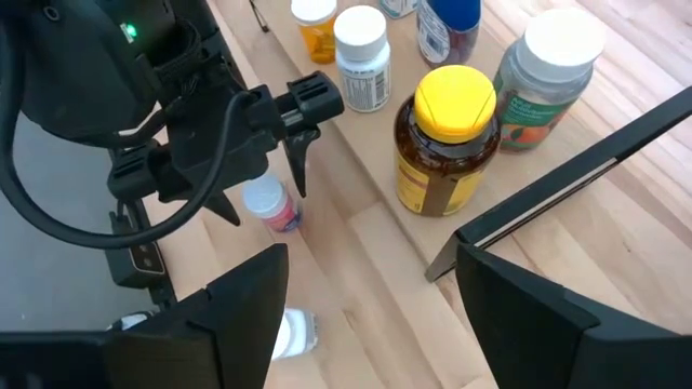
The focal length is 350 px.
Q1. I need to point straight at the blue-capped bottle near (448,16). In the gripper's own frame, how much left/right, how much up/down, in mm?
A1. 80 mm right; 97 mm up

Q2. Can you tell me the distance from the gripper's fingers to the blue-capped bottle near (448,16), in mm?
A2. 275 mm

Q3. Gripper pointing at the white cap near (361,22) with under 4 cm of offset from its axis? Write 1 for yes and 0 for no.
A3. 0

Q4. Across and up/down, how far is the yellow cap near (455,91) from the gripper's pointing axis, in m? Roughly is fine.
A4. 0.06 m right; 0.04 m up

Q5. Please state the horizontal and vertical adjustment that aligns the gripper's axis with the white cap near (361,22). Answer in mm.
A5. 4 mm right; 90 mm up

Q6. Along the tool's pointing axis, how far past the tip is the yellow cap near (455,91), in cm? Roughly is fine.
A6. 12 cm

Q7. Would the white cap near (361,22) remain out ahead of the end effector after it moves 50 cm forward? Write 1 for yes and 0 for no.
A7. 0

